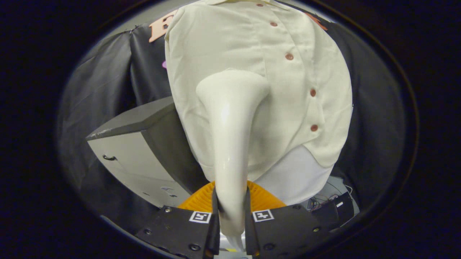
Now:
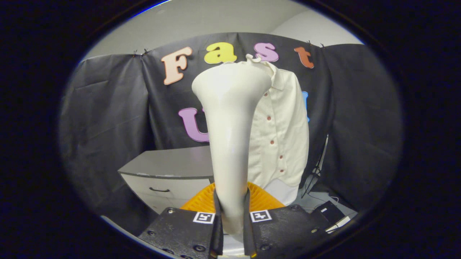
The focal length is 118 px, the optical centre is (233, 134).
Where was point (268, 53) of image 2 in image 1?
out of view
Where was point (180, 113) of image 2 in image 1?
[164, 64]
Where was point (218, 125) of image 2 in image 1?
moved
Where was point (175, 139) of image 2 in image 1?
[159, 94]
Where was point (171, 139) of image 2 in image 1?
[155, 96]
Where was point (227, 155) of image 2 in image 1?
moved
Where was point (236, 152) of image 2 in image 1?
moved
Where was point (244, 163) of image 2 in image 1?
moved
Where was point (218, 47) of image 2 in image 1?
out of view
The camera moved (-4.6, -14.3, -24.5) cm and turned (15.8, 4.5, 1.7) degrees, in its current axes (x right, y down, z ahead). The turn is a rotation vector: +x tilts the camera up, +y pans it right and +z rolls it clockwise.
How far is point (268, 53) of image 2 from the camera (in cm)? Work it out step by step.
Match in image 1: out of view, so can't triangulate
Estimated depth ≈ 63.3 cm
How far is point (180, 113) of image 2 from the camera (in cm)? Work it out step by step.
Match in image 1: (164, 64)
Lens distortion: too large to triangulate
Estimated depth ≈ 79.1 cm
